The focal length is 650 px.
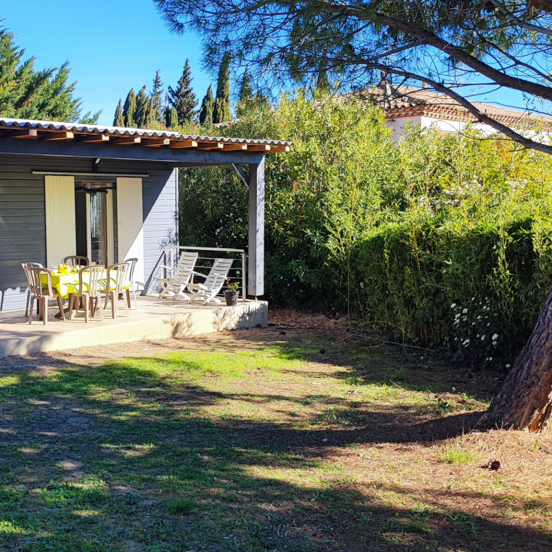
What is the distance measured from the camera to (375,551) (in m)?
3.32

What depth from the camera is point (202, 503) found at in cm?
381

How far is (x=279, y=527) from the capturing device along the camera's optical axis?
3.54m

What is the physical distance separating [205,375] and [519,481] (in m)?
3.64

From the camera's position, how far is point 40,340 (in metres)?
7.88

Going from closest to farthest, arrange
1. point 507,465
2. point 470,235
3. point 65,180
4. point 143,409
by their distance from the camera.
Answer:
point 507,465
point 143,409
point 470,235
point 65,180

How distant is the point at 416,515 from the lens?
3725 millimetres

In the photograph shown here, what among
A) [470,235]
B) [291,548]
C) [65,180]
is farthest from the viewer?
[65,180]

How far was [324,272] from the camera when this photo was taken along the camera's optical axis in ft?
37.2

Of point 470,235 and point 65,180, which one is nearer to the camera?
point 470,235

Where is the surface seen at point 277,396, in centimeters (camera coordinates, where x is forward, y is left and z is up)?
(632, -2, -116)

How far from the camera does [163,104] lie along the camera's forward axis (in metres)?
38.1

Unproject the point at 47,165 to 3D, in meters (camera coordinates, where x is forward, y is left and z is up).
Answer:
(10.41, 3.64, 1.76)

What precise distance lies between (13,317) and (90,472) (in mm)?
5812

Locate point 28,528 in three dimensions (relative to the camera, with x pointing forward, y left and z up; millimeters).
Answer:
(3416, 1294, -1323)

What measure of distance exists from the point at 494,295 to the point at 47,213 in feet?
23.0

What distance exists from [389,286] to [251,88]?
3.79 metres

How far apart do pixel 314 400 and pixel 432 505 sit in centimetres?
241

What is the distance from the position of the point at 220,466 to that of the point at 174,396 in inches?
75.3

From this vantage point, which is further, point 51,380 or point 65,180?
point 65,180

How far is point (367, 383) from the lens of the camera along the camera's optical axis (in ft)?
22.6

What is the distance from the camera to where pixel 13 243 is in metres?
10.0

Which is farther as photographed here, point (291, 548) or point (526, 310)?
point (526, 310)
